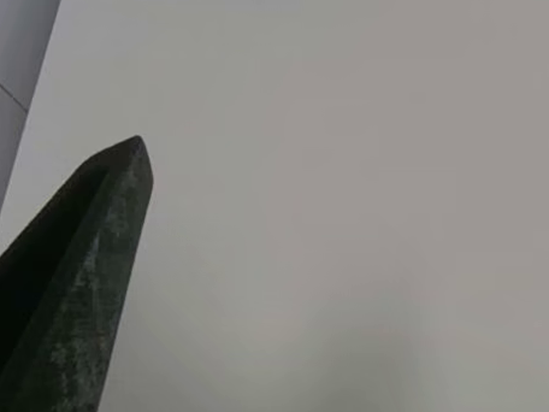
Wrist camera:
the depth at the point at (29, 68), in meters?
0.410 meters
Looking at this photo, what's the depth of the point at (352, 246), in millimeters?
308 millimeters
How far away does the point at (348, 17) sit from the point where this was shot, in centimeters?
35.9 centimeters
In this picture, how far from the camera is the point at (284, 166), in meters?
0.333 meters
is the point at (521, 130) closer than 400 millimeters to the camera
yep
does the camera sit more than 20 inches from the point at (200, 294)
nope
